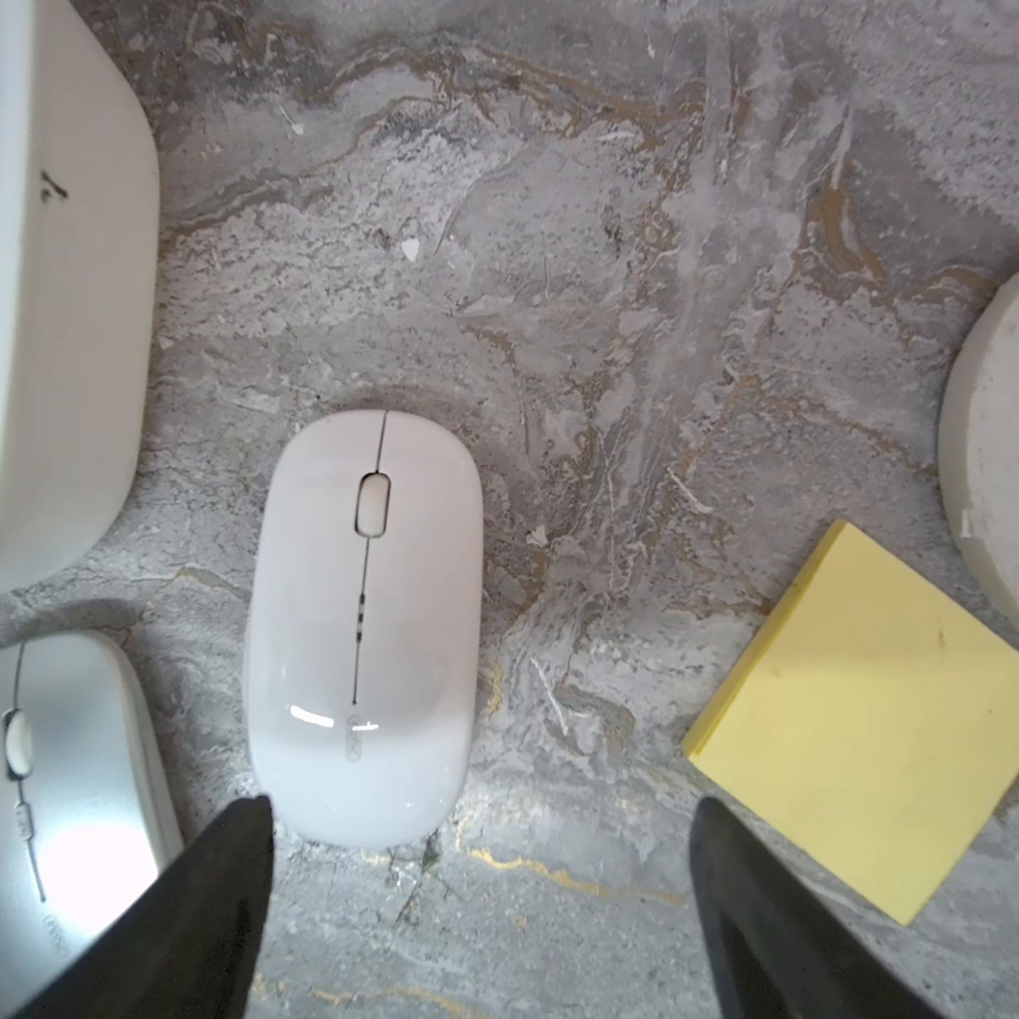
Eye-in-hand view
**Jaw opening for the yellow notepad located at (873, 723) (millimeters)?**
79

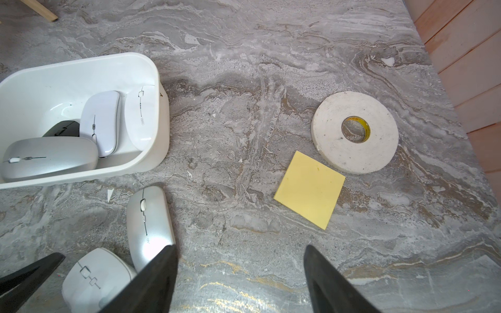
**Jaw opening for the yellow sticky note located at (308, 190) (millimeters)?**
77

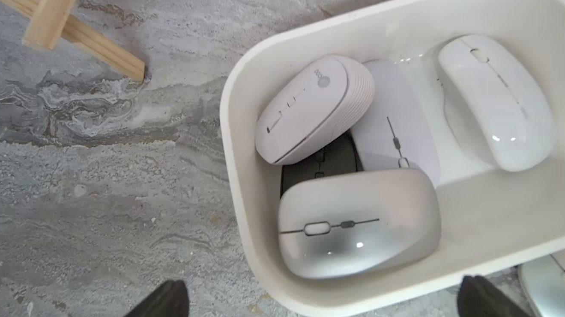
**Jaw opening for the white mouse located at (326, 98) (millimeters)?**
52

